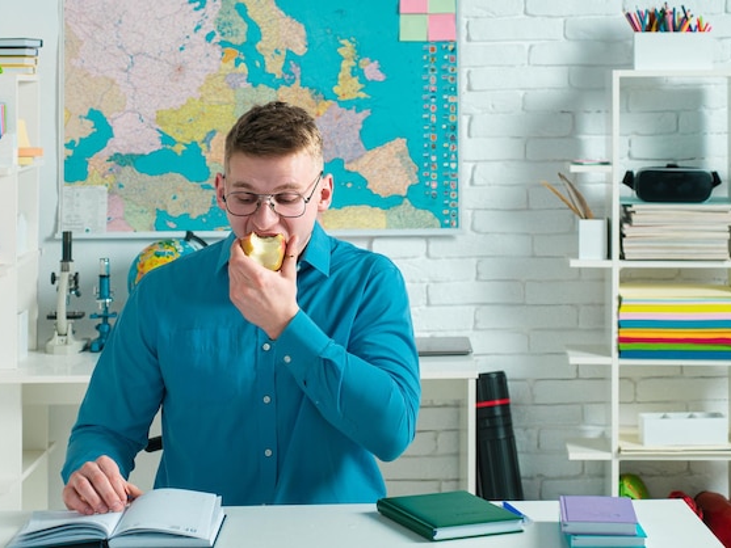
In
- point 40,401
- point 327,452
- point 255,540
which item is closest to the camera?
point 255,540

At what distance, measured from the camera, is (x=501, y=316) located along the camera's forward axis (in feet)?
12.2

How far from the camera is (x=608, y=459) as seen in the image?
3.47m

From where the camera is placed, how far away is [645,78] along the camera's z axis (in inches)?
140

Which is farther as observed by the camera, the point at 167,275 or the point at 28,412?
the point at 28,412

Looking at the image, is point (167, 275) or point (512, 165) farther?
point (512, 165)

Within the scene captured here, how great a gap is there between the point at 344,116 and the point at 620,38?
0.90m

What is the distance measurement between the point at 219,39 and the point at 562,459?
5.69 ft

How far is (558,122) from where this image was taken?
144 inches

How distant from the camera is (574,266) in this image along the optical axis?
348cm

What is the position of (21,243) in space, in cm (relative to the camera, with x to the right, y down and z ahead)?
(-100, -9, 334)

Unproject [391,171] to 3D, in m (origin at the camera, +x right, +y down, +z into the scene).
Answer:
(0.08, -0.32, 3.63)

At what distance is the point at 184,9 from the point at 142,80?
0.26 metres

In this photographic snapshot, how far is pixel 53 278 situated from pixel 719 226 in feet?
6.50

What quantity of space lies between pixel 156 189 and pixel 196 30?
0.51 metres

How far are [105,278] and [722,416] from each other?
1897 mm

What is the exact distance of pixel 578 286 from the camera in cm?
372

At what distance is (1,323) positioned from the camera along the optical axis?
3197 mm

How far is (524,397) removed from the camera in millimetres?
3752

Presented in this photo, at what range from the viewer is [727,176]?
11.9ft

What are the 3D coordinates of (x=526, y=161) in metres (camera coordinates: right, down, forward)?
(0.51, -0.36, 3.67)

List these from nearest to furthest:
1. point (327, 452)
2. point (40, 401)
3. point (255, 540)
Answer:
point (255, 540), point (327, 452), point (40, 401)
